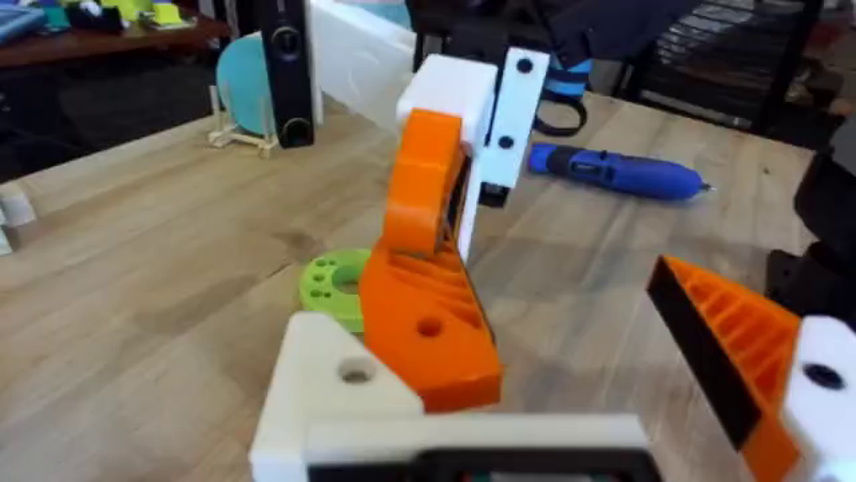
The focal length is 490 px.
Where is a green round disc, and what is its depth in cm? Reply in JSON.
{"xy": [331, 273], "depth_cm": 40.5}
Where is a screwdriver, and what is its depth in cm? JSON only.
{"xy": [644, 176], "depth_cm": 58.0}
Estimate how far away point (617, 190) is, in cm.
61.0
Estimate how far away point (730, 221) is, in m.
0.575
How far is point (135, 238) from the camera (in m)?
0.451
